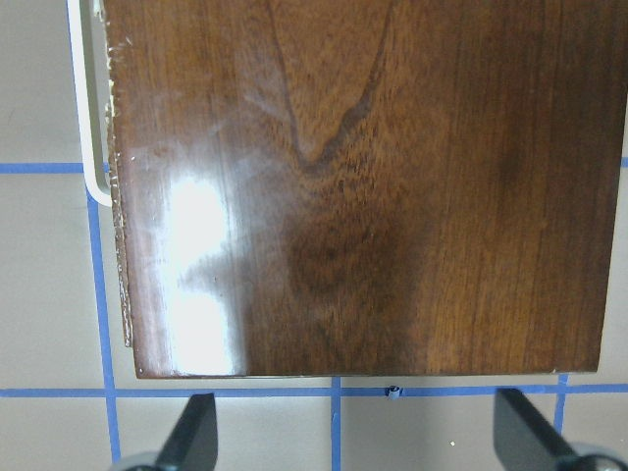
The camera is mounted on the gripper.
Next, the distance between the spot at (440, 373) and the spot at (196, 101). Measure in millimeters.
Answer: 194 mm
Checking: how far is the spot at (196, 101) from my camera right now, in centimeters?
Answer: 22.5 cm
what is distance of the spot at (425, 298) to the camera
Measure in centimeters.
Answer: 24.5 cm
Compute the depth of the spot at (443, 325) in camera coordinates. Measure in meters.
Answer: 0.247 m
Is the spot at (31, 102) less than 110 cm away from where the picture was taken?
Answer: Yep
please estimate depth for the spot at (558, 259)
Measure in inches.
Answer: 9.5 in
